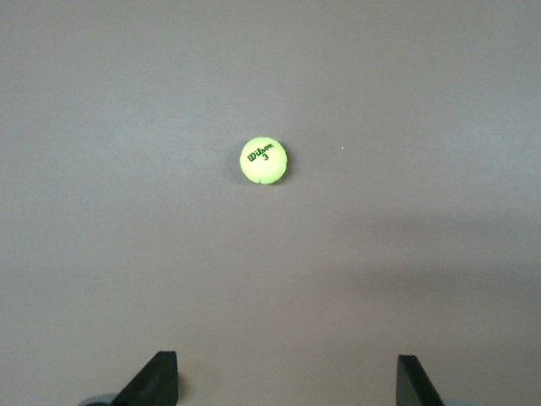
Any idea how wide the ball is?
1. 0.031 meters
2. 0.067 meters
2
